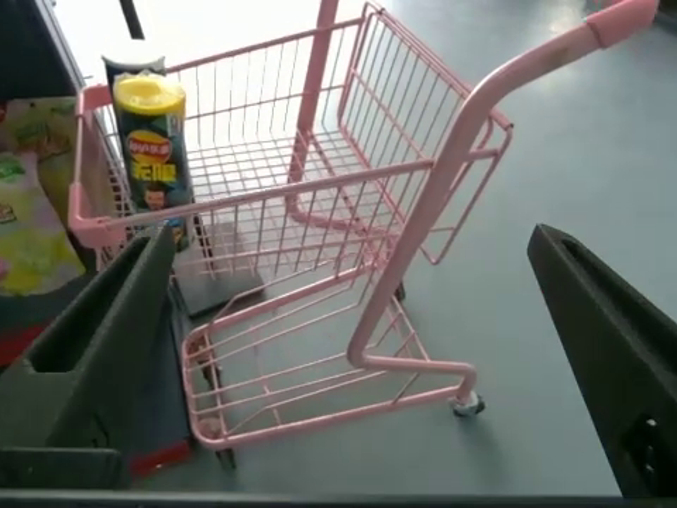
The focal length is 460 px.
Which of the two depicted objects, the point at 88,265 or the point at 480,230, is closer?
the point at 88,265

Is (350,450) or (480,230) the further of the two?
(480,230)

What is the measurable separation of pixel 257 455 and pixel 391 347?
0.430 m

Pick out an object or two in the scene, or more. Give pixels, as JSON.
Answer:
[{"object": "cart", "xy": [429, 184]}]

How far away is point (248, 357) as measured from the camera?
1163 millimetres

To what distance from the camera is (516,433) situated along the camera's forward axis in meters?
1.104

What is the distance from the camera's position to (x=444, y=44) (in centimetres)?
243.5

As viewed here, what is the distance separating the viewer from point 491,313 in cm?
132.1

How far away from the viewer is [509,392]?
1.172 m

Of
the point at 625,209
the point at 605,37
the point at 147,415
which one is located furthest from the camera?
the point at 625,209

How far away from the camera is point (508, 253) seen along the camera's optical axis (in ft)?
4.803

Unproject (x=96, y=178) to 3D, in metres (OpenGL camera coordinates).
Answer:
(-0.317, 0.099, -0.585)

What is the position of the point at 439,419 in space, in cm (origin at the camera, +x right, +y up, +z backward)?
(23.9, -39.7, -111.6)

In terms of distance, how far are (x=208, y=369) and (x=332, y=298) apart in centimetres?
40.2

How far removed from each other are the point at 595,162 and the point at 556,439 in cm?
111.2

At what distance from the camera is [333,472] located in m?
1.018

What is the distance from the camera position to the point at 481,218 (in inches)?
61.20

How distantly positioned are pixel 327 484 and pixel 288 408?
186 millimetres
